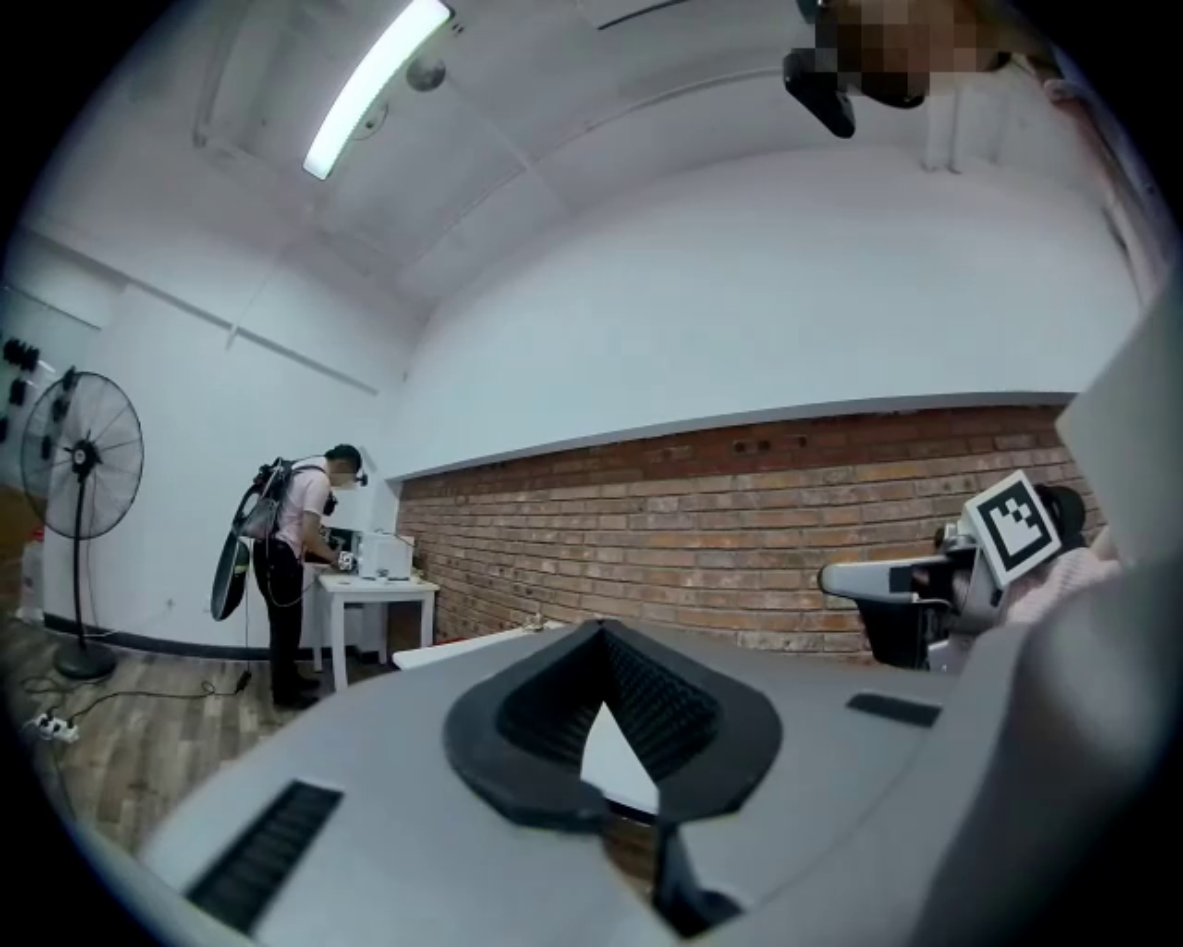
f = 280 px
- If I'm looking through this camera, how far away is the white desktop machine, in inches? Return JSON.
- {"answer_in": 49.2}
